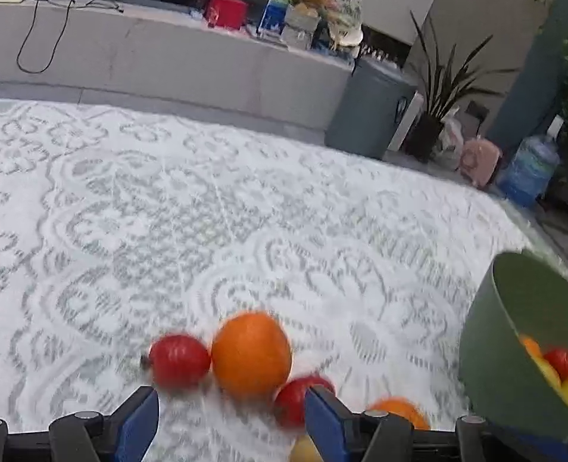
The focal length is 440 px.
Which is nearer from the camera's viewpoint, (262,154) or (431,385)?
(431,385)

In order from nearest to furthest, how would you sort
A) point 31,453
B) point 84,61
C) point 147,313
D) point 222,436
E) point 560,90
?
1. point 31,453
2. point 222,436
3. point 147,313
4. point 84,61
5. point 560,90

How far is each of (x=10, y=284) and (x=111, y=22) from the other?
1.451 m

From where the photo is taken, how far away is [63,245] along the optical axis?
0.912ft

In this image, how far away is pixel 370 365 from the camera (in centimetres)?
29.6

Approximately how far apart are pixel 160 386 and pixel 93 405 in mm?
39

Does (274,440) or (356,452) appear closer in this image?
(356,452)

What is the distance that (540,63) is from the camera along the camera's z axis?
223.0 centimetres

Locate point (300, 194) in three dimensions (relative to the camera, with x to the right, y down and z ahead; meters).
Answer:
(0.018, -0.038, 0.458)

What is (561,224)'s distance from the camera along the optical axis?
8.435 ft

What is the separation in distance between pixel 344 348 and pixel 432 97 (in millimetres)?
2033

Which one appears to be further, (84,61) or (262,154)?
(84,61)

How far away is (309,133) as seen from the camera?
1.860 m

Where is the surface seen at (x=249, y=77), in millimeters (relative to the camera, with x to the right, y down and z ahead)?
(-122, -605, 1679)

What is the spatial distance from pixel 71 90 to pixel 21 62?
0.229 m

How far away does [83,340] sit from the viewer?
8.90 inches

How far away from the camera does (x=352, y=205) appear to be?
48.3 centimetres

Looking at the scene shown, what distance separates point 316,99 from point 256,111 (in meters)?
0.258

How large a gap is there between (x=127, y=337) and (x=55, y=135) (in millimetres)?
254

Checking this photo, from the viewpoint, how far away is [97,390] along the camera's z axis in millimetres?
205

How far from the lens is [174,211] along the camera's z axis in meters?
0.354

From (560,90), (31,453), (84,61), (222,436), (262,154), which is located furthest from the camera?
(560,90)

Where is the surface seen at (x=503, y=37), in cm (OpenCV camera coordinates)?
(123.5, -109.8, 209.5)
